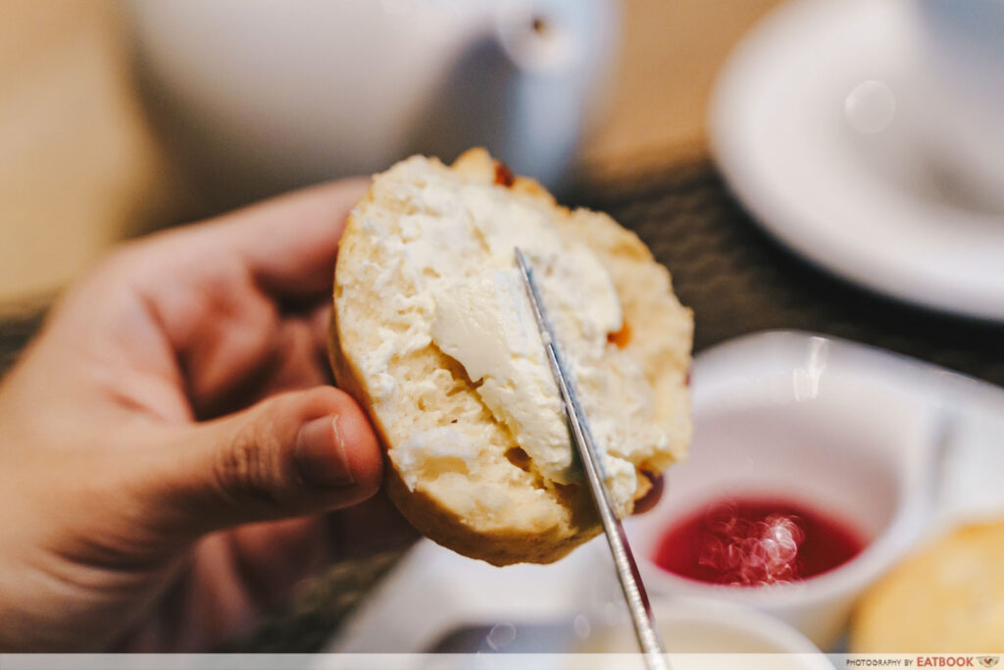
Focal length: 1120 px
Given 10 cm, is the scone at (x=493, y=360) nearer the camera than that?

nope

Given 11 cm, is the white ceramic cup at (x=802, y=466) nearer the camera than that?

nope

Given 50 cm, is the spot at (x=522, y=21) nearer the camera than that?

yep

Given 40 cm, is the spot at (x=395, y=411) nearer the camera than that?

yep

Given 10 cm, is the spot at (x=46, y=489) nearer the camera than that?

nope

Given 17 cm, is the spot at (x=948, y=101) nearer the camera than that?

nope

